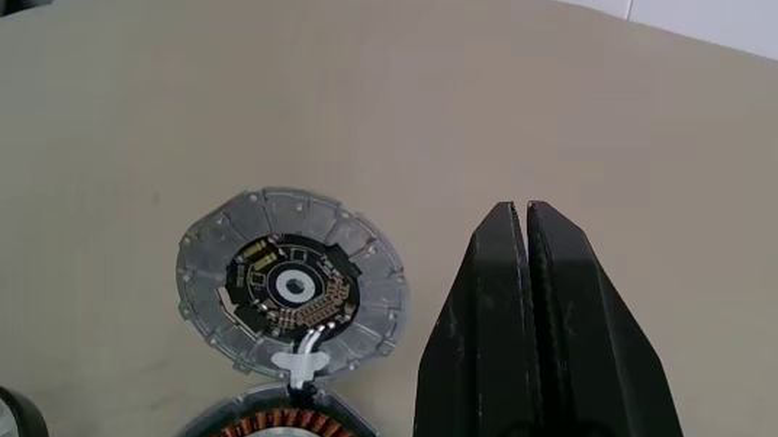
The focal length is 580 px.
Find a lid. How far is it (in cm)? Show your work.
Position in the image: (292, 283)
Opposite edges: (179, 253), (404, 319)
Apparent size = sqrt((404 - 179)**2 + (319 - 253)**2) = 234 px
True size ~ 8.9 cm
Depth = focal length * true size / apparent size = 580 * 8.9 / 234 = 22.1 cm
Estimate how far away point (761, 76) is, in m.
0.538
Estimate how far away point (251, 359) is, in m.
0.230
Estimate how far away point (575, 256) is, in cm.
8.0
